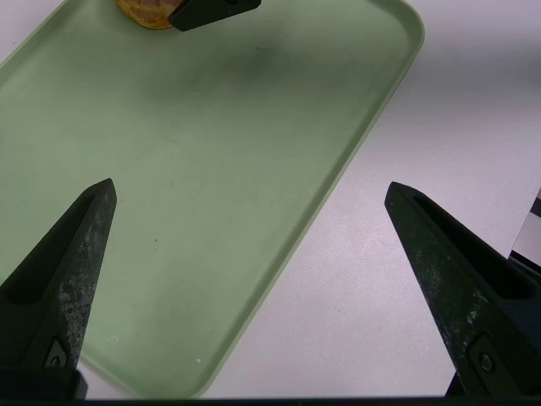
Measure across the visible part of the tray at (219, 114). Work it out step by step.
True size ≈ 26.9 cm
Edge pixels: (22, 44), (308, 223)
Apparent size = √((308 − 22)² + (223 − 44)²) = 337 px
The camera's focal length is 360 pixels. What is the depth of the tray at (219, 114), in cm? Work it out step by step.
Depth = focal length × true size ÷ apparent size = 360 × 26.9 ÷ 337 = 28.7 cm
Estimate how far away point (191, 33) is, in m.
0.31
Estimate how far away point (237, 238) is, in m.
0.27
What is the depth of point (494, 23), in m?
0.33
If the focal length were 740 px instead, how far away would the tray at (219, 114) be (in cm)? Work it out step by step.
Depth = focal length × true size ÷ apparent size = 740 × 26.9 ÷ 337 = 59.1 cm
